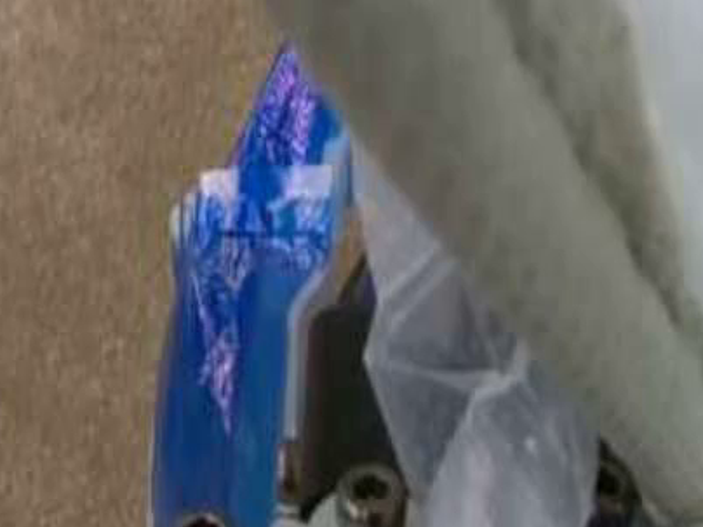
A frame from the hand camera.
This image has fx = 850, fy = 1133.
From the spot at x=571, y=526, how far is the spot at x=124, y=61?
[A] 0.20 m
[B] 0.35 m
[B] 0.35 m

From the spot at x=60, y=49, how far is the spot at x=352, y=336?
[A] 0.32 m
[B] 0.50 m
[A] 0.32 m

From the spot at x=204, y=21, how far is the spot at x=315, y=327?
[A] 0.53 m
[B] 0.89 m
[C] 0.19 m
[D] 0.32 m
[D] 0.32 m

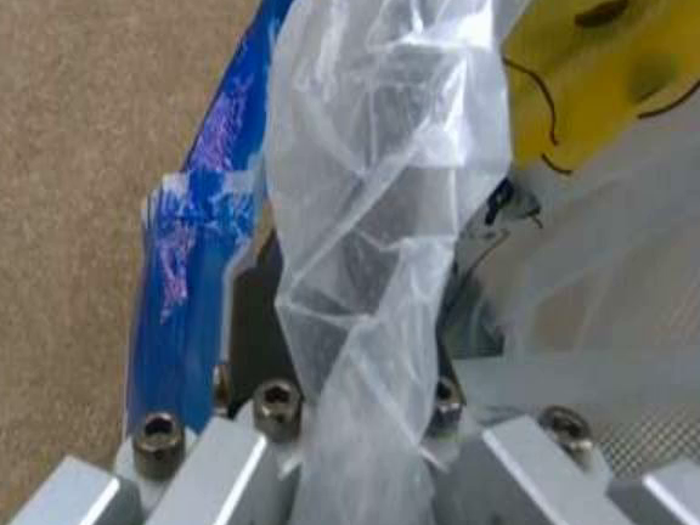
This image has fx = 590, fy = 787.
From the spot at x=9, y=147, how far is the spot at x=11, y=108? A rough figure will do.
0.02 m.

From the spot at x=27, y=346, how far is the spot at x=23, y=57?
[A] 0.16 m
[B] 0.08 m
[A] 0.16 m

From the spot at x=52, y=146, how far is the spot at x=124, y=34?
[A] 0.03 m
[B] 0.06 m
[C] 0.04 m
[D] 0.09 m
[D] 0.09 m

